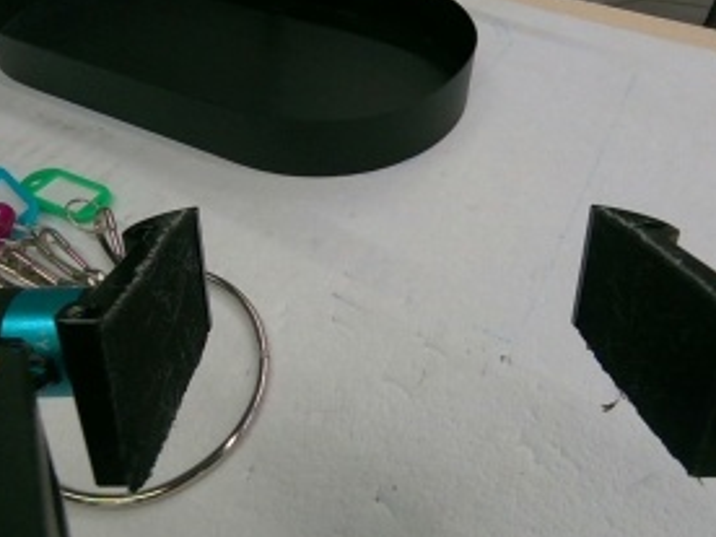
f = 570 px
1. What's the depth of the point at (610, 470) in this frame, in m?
0.164 m
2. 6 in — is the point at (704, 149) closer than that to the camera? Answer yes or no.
no
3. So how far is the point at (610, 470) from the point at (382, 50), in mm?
250 mm
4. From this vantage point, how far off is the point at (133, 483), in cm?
8.0 cm
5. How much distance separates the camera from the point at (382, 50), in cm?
32.3 cm
